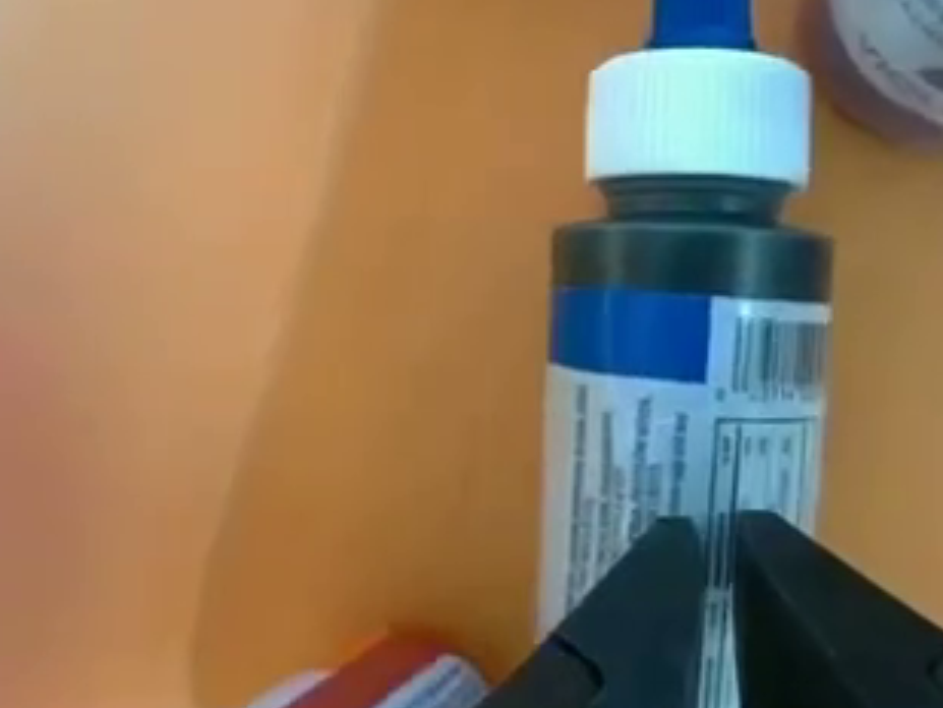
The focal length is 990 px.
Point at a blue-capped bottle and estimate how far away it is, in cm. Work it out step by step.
Position in the image: (688, 297)
Edge pixels: (551, 356), (822, 368)
Size in the image = √((822 − 551)² + (368 − 356)²) = 271 px
Real size ≈ 3.1 cm
Distance from the camera = focal length × real size ÷ size in the image = 990 × 3.1 ÷ 271 = 11.3 cm
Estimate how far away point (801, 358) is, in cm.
10.9
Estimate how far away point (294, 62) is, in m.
0.143
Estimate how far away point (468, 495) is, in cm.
14.6
